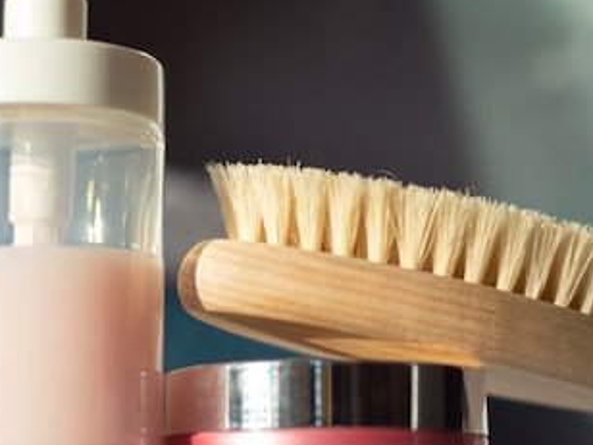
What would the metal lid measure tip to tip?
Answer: 7.7 centimetres
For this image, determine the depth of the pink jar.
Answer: 53.6 centimetres
